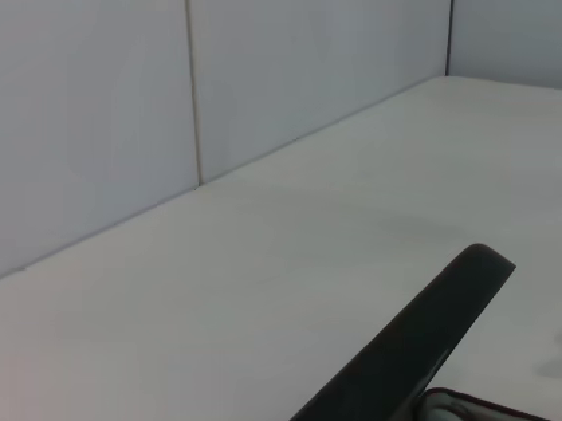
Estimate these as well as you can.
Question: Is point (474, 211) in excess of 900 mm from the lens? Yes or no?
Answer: no

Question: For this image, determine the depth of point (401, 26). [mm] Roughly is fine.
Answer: 715

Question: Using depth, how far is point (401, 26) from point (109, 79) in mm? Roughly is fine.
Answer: 350

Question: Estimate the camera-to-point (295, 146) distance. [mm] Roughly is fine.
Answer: 598

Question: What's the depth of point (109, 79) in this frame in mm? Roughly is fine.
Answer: 439

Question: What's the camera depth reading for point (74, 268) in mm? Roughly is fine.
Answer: 421

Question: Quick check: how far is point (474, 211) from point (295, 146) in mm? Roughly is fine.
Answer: 161

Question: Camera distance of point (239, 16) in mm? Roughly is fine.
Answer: 520

